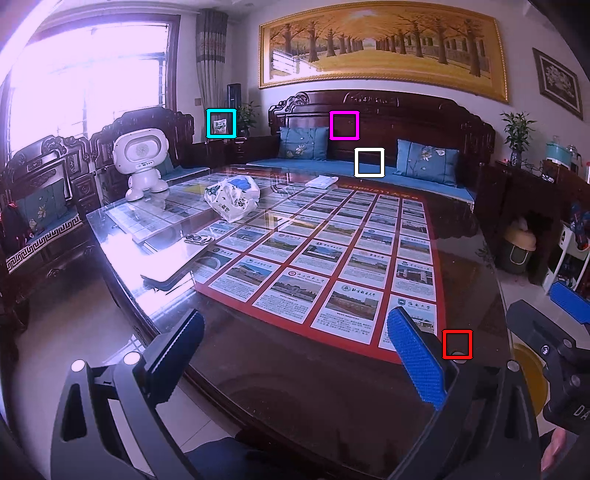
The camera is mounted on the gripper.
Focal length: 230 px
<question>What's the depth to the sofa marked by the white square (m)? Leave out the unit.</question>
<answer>1.781</answer>
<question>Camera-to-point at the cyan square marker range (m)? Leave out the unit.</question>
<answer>1.922</answer>
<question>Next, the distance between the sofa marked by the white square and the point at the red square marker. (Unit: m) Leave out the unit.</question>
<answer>1.830</answer>
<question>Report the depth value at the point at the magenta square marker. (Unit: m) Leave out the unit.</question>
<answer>1.767</answer>
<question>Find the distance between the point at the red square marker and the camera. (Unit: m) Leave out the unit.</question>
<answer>0.208</answer>
